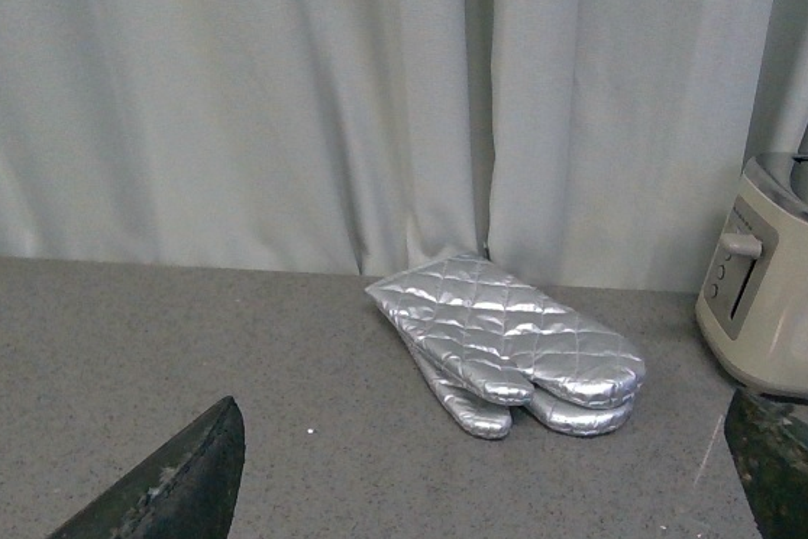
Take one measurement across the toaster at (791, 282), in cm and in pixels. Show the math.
Real size ≈ 22.6 cm
Opposite edges: (791, 155), (791, 396)
Apparent size = 396 − 155 = 241 px
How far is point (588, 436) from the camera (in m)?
0.490
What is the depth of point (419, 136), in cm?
59.5
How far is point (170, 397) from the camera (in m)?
0.516
